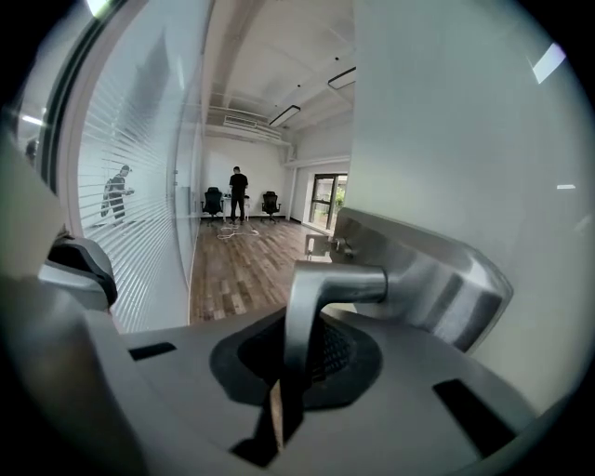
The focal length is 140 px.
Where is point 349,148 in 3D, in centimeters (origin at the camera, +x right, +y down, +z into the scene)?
(129.7, -217.3, 307.1)

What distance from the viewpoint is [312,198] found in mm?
5028

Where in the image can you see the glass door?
(456, 140)

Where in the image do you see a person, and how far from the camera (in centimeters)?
(238, 193), 391.7 centimeters

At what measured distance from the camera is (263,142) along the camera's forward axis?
4.62 m

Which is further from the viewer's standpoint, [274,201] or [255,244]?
[274,201]

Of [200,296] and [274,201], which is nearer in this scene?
[200,296]

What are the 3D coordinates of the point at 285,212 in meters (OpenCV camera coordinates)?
(-0.474, -0.934, 5.745)

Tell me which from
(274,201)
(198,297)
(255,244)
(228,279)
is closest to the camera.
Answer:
(198,297)

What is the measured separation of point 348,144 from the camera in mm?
3073

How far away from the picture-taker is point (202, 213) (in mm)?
4187

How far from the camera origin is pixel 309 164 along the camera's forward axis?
162.80 inches

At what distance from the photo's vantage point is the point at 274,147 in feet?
15.97

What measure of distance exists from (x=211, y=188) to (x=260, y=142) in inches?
96.14

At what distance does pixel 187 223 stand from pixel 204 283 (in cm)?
94.4

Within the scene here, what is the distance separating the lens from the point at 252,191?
16.494ft

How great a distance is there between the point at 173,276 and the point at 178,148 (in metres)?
1.21

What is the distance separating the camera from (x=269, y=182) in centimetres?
523.9

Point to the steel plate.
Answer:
(436, 278)

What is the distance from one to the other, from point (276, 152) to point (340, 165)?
2.73 meters

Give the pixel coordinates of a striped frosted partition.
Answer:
(140, 186)

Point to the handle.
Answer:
[310,297]
